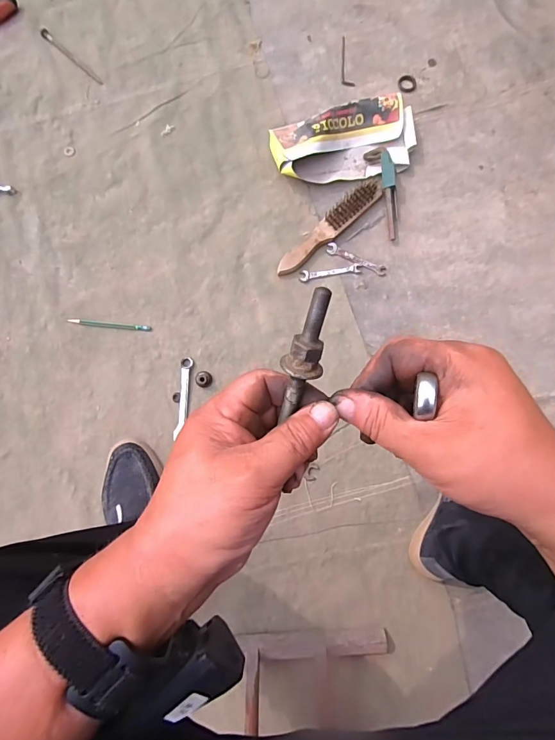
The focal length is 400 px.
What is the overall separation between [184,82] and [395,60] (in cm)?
43.3

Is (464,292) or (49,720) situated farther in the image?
(464,292)

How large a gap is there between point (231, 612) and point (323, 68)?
104.3cm

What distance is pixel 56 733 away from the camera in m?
0.18

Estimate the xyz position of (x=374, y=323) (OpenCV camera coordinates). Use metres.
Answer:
(0.181, -0.087, 0.742)

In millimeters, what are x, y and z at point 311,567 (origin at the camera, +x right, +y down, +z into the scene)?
(58, 344, 692)

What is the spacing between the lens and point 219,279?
2.487 feet

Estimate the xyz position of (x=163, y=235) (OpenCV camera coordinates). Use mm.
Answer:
(-217, -258, 761)

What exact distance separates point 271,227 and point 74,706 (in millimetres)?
724

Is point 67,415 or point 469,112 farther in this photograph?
point 469,112

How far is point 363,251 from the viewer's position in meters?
0.76

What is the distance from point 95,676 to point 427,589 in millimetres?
637

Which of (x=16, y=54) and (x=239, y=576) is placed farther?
(x=16, y=54)

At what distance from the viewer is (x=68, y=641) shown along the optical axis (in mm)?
187

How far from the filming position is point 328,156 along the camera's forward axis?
780mm

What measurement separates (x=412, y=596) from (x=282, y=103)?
95.2cm

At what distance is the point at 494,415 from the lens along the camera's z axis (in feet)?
0.63

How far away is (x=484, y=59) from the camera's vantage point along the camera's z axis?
32.34 inches

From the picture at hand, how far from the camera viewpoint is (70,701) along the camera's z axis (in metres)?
0.19

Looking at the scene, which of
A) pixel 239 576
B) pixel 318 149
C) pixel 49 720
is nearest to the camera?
pixel 49 720

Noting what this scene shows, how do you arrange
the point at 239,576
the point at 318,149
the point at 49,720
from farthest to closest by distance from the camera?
the point at 318,149
the point at 239,576
the point at 49,720

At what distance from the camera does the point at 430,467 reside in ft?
0.66

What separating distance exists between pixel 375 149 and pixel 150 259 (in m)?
0.48
